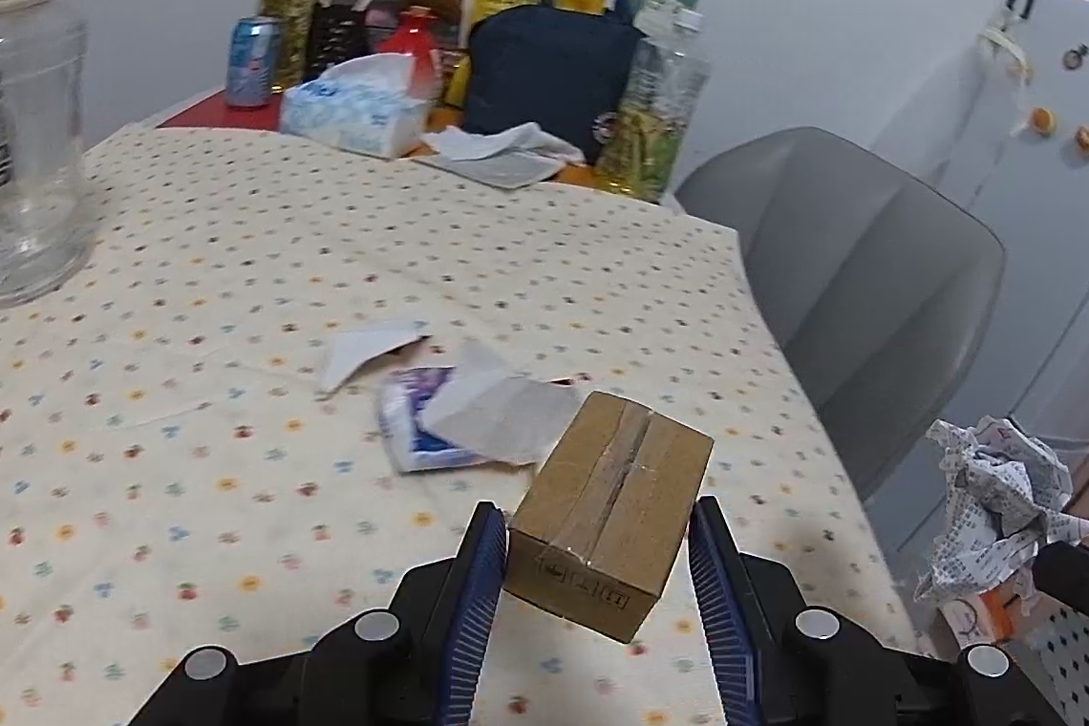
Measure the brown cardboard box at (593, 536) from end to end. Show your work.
Actual size ~ 5.0 cm
Endpoints: (561, 616), (647, 408)
Apparent size = sqrt((647 - 561)**2 + (616 - 408)**2) = 225 px
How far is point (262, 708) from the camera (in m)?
0.062
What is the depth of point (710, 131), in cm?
104.3
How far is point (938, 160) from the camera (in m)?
1.075
